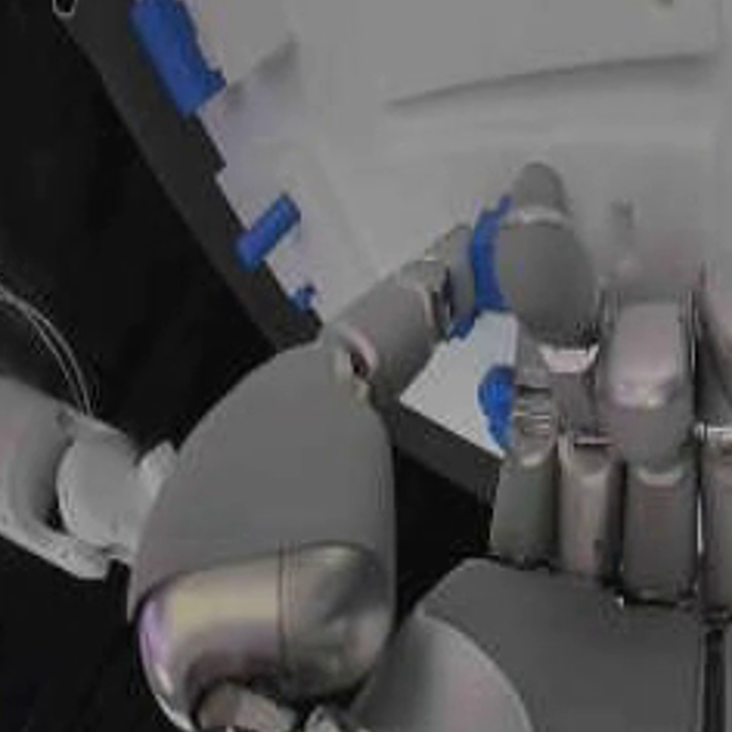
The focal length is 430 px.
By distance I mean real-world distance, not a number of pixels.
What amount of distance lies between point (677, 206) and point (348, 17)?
0.368 feet

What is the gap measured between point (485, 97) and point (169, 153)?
45.4 centimetres

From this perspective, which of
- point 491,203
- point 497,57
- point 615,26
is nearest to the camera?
point 615,26

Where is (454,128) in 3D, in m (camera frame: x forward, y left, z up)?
(0.124, -0.027, 0.062)

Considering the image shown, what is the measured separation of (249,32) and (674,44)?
15.6cm

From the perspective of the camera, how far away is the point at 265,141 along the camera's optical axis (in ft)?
0.756

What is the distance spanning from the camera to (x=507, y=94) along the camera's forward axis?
0.333ft

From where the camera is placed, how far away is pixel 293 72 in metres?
0.170

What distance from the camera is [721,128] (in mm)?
63

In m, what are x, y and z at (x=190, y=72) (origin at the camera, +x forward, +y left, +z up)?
(0.194, 0.099, 0.118)

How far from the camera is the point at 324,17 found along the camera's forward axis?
130mm

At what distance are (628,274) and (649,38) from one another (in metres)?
0.055

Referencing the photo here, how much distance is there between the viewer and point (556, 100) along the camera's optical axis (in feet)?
0.298

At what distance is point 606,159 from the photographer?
86mm

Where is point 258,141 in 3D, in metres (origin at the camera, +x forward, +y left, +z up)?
(0.236, 0.068, 0.105)

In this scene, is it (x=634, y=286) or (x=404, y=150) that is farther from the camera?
(x=404, y=150)

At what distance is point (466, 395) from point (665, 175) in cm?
19.5

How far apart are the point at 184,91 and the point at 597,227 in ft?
0.692

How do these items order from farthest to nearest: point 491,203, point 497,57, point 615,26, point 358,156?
point 358,156, point 491,203, point 497,57, point 615,26

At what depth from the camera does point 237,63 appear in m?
0.165

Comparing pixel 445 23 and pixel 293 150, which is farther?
pixel 293 150

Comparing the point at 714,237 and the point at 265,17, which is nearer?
the point at 714,237

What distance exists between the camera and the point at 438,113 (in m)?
0.125
